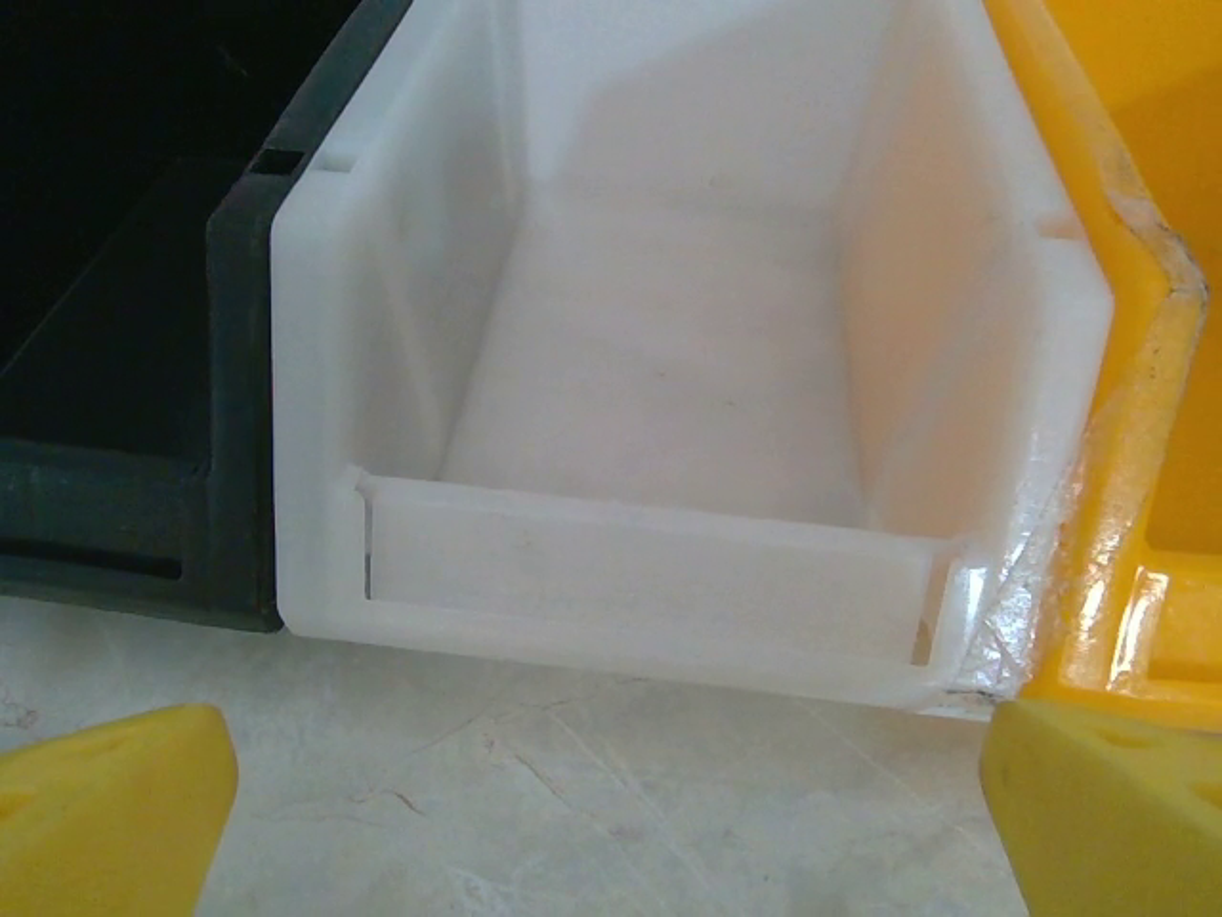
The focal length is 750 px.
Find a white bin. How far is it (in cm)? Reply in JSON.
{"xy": [694, 314], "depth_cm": 21.4}
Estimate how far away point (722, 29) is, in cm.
20.6
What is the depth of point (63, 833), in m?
0.07
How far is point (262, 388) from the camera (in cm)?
11.4
